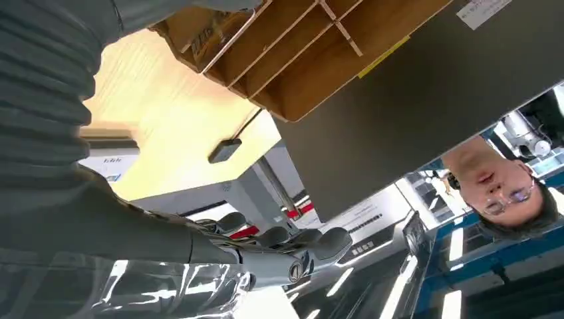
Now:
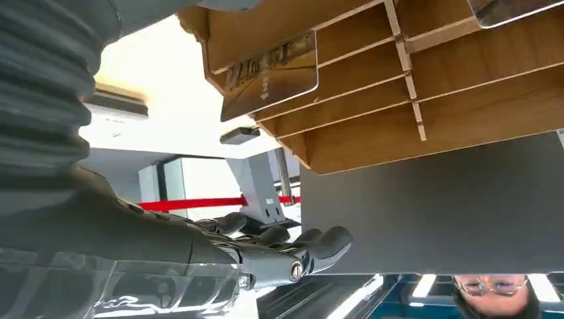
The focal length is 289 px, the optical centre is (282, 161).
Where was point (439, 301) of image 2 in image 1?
[477, 254]
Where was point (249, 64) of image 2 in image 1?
[204, 31]
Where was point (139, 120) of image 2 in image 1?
[133, 153]
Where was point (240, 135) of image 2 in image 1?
[224, 149]
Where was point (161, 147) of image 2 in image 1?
[159, 187]
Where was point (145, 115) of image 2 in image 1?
[137, 148]
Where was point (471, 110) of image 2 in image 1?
[385, 20]
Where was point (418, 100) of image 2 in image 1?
[338, 19]
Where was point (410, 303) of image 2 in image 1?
[450, 268]
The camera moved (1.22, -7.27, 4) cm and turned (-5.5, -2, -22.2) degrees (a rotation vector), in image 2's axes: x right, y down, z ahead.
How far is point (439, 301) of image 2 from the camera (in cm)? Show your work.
Match in image 1: (477, 254)
Lens distortion: small
Corrected for the turn = (477, 254) rotated by (5.5, 2, 22.2) degrees = (440, 293)
Parallax in y = 293 − 301 = -8 px, too small to triangulate
Estimated depth ≈ 374.1 cm
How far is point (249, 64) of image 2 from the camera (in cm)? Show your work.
Match in image 1: (204, 31)
Lens distortion: small
Corrected for the turn = (204, 31) rotated by (5.5, 2, 22.2) degrees = (273, -22)
Parallax in y = -22 − 64 = -86 px
Pixels from centre = -22 − 161 = -183 px
Depth = (focal length × move down − pixels from centre × move ahead) ÷ parallax = (289 × (-7.27) − (-183) × 4) ÷ (-86) = (-2101.03 − (-732)) ÷ (-86) = -1369.03 ÷ (-86) = 15.9 cm
